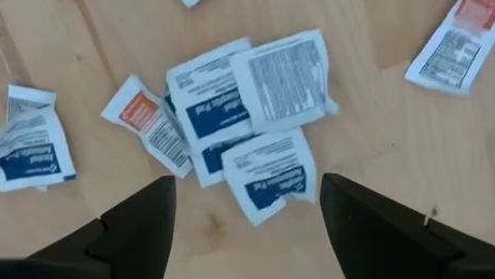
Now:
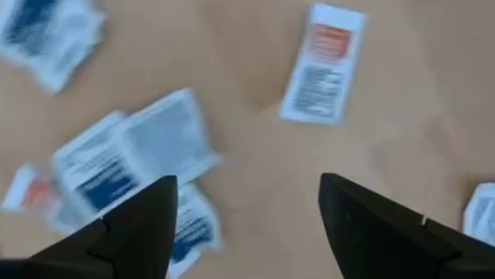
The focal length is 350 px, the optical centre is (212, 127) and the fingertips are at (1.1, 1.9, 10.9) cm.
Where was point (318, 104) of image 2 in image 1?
[447, 73]
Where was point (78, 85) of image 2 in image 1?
[213, 3]
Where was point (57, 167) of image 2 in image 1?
[172, 83]
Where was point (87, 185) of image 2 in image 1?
[198, 108]
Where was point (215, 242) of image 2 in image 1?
[306, 195]
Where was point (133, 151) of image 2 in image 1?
[251, 83]
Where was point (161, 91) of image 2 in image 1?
[295, 26]
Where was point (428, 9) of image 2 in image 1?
out of view
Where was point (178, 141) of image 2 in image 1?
[297, 82]
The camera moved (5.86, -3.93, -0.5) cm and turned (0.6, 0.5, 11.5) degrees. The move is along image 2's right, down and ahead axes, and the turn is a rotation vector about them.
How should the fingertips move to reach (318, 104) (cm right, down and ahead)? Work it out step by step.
In image 1: (447, 73)
Lens distortion: small
Without the rotation = (447, 73) rotated by (-0.6, -0.5, -11.5) degrees = (427, 32)
Shift in x = 427 - 318 = 109 px
Pixels from centre = 427 - 212 = 215 px
Depth = (focal length × move right - pixels from centre × move ahead) / shift = (350 × 5.86 - 215 × (-0.5)) / 109 = (2051 - (-107.5)) / 109 = 2158.5 / 109 = 19.8 cm
Right of the camera = (x - centre x) × depth / focal length = (318 - 212) × 19.8 / 350 = 6.0 cm
Down from the camera = (y - centre y) × depth / focal length = (104 - 127) × 19.8 / 350 = -1.3 cm
From the fingertips = (right, down, depth) - fingertips = (6.0, -1.3, 19.8) - (1.1, 1.9, 10.9) = (4.9, -3.2, 8.9) cm
Between the fingers? no
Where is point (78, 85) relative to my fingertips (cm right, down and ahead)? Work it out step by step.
In image 1: (213, 3)
Lens distortion: small
Without the rotation = (213, 3) rotated by (-0.6, -0.5, -11.5) degrees = (186, 10)
Shift in x = 186 - 78 = 108 px
Pixels from centre = 186 - 212 = -26 px
Depth = (focal length × move right - pixels from centre × move ahead) / shift = (350 × 5.86 - (-26) × (-0.5)) / 108 = (2051 - 13) / 108 = 2038 / 108 = 18.9 cm
Right of the camera = (x - centre x) × depth / focal length = (78 - 212) × 18.9 / 350 = -7.2 cm
Down from the camera = (y - centre y) × depth / focal length = (85 - 127) × 18.9 / 350 = -2.3 cm
From the fingertips = (right, down, depth) - fingertips = (-7.2, -2.3, 18.9) - (1.1, 1.9, 10.9) = (-8.3, -4.2, 8.0) cm
Between the fingers? no
